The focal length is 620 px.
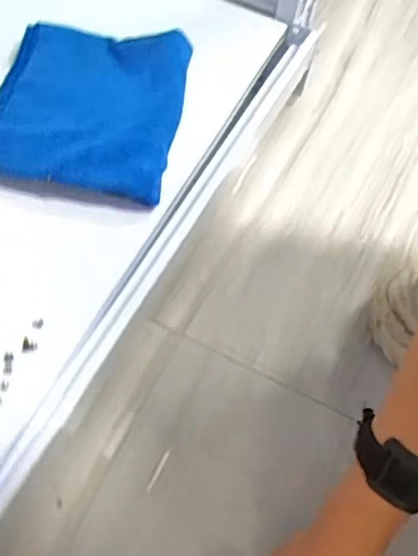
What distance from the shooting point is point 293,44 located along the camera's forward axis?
73.5 centimetres

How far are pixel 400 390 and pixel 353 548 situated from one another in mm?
110

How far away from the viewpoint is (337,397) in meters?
0.623

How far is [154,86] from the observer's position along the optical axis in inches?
23.56

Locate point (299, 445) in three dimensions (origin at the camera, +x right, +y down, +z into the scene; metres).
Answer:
(0.086, 0.159, 0.603)

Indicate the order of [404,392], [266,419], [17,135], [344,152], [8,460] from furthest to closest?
[344,152], [266,419], [17,135], [8,460], [404,392]

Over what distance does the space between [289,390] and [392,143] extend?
1.196 ft

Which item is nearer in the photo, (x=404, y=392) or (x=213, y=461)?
(x=404, y=392)

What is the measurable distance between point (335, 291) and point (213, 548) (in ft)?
0.967

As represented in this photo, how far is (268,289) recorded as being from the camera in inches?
27.15

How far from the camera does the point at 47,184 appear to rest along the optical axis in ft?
1.785

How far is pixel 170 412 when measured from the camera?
0.602 meters

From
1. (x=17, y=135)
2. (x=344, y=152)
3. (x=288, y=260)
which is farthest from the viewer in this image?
(x=344, y=152)

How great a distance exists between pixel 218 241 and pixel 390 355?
21.7 cm

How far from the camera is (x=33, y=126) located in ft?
1.828

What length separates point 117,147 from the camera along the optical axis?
560 millimetres

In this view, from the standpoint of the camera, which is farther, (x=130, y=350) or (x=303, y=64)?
(x=303, y=64)

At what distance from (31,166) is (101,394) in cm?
22.4

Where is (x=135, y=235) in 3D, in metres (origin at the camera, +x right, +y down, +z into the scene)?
(-0.068, -0.040, 0.576)

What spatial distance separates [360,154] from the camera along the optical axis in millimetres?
791

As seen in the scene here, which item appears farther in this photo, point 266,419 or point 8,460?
point 266,419

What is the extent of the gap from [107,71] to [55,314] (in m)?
0.243

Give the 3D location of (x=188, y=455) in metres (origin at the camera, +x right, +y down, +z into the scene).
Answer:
(-0.020, 0.167, 0.590)
